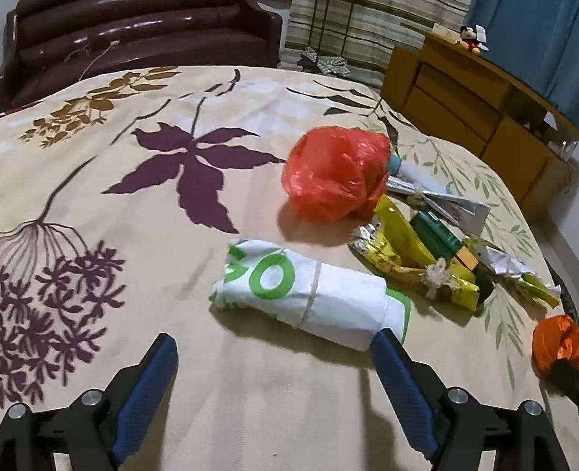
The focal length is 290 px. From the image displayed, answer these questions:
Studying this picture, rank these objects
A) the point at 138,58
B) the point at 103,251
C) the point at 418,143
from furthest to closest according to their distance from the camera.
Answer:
the point at 138,58
the point at 418,143
the point at 103,251

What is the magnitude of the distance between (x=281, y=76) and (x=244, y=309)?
1.275ft

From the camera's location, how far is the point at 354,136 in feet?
0.595

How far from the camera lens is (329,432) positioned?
0.100m

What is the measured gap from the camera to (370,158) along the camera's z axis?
17.0 centimetres

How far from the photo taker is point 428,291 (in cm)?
15.1

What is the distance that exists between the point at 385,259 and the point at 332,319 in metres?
0.058

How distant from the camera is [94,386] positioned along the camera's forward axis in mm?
93

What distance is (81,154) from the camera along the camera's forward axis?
0.194 m

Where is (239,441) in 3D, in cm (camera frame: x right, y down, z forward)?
(-1.9, 7.9, 9.3)

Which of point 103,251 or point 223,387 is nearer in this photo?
point 223,387

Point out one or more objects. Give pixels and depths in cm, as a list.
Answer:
- white wad (308, 296): 11.6 cm

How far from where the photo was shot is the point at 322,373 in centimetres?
11.8

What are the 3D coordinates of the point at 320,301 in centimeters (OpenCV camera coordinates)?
(1.2, 2.7, 11.6)

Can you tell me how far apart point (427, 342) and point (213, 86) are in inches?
13.62

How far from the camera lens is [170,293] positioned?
0.429ft

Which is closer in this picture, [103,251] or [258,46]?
[103,251]

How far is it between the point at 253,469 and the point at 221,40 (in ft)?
6.704
